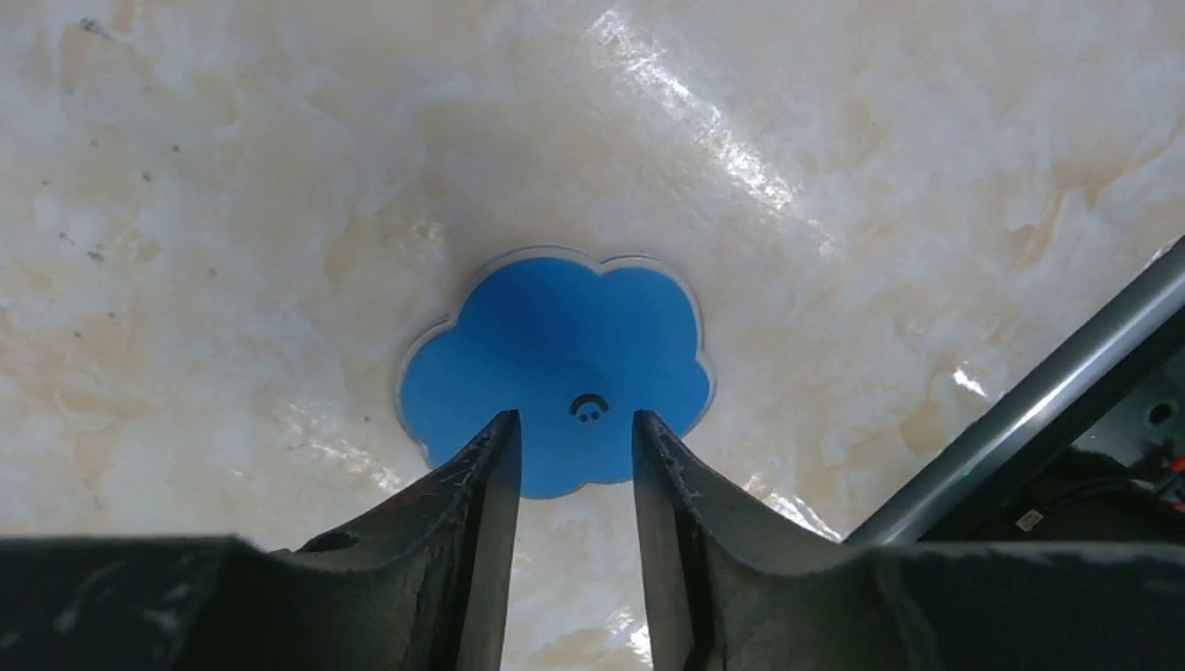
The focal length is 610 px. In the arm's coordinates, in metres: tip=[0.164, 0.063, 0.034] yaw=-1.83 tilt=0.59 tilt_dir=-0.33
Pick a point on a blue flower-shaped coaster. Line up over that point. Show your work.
Blue flower-shaped coaster: at (569, 343)
Spot straight below the gripper: (574, 389)
Offset right in the picture ≈ -0.001 m
Offset up in the picture ≈ 0.013 m
Picture right, in the arm's axes = (cos(yaw), sin(yaw)) = (cos(-1.83), sin(-1.83)) = (-0.256, -0.967)
Picture up, in the arm's axes = (-sin(yaw), cos(yaw)) = (0.967, -0.256)
Move = offset right × picture right + offset up × picture up = -0.001 × (-0.256, -0.967) + 0.013 × (0.967, -0.256) = (0.013, -0.002) m
New position = tip + move = (0.164, 0.063) + (0.013, -0.002) = (0.177, 0.061) m
Distance to move = √(0.013² + (-0.002)²) = 0.013 m
Lined up before moving (within 0.02 m)? 0.013 < 0.02, so yes
